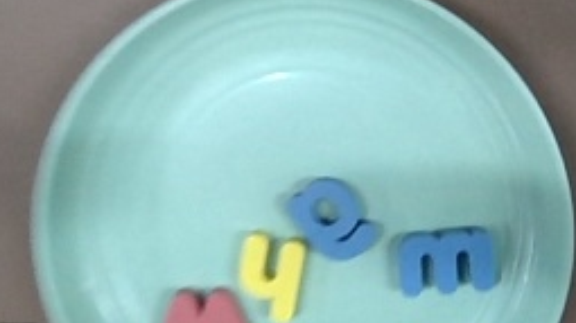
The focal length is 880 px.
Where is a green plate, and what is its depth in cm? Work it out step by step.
Pixel: (265, 82)
Opposite edges: (32, 232), (572, 232)
Size in pixels = 572 - 32 = 540 px
Actual size: about 20.1 cm
Distance from the camera = focal length * actual size / size in pixels = 880 * 20.1 / 540 = 32.8 cm
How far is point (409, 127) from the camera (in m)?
0.34
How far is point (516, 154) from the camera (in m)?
0.33
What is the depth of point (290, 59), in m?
0.34
